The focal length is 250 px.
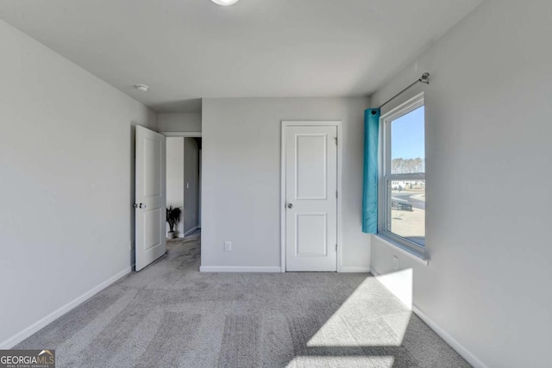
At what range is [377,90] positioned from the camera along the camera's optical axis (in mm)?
3025

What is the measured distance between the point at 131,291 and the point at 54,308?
65cm

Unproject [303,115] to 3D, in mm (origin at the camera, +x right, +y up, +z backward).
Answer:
(361, 918, -3273)

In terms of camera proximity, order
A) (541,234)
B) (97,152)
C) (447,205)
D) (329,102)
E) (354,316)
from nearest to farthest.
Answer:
(541,234) < (447,205) < (354,316) < (97,152) < (329,102)

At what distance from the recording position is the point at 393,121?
112 inches

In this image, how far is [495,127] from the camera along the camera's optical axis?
4.77 feet

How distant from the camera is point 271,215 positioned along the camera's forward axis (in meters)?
3.29

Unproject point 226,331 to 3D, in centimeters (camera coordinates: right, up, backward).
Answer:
(-40, -118, -197)

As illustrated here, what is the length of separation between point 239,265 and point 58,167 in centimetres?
219

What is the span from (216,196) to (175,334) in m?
1.71

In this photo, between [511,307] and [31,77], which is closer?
[511,307]

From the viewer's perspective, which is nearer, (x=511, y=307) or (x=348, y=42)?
(x=511, y=307)

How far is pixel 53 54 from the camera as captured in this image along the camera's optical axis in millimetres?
2104

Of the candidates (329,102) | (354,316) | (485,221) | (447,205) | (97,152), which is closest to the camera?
(485,221)

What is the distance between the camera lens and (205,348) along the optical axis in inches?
69.6

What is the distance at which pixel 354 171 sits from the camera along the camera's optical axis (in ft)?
10.7

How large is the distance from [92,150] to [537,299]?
142 inches

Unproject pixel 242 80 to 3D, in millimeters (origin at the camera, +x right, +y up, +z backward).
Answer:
(-367, 1143, -2717)

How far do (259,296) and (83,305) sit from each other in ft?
5.52

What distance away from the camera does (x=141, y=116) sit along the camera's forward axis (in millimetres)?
3535

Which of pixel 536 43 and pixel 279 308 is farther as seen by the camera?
pixel 279 308

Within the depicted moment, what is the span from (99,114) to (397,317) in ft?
11.9

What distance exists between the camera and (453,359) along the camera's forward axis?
166cm
